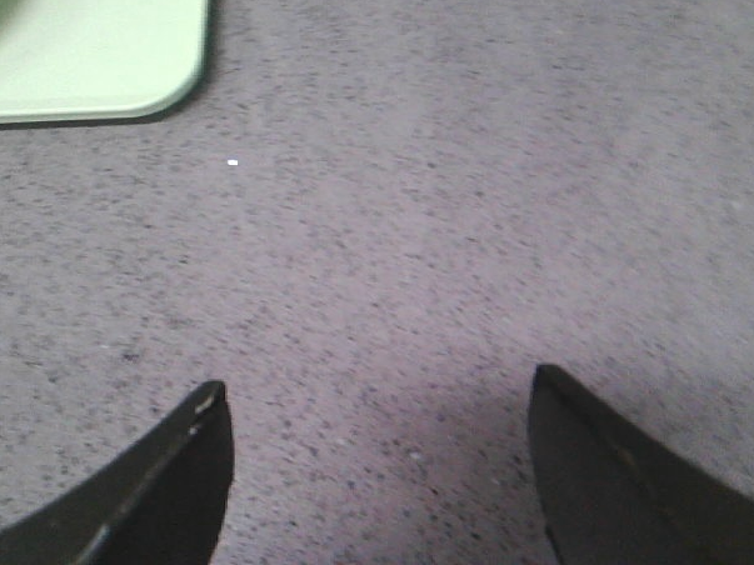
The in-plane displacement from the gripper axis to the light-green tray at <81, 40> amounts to 16.0 cm left and 6.0 cm up.
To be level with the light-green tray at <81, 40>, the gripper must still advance 24.8 cm.
